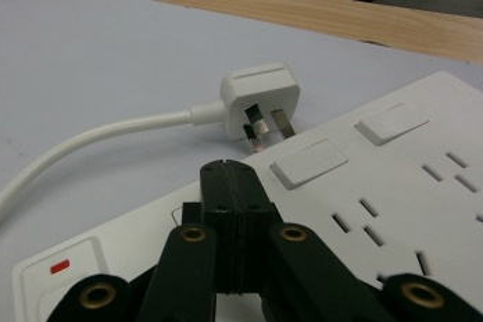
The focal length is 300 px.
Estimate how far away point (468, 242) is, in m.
0.100
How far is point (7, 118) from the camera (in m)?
0.196
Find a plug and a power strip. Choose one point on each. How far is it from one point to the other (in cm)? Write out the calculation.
Plug: pixel (254, 108), depth ≈ 14.4 cm
Power strip: pixel (380, 178), depth ≈ 11.6 cm
Difference across the image ≈ 5.5 cm
Depth difference = 14.4 − 11.6 = 2.8 cm
Straight-line distance = √(difference across the image² + depth difference²) = √(5.5² + 2.8²) = 6.2 cm
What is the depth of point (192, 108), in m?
0.151
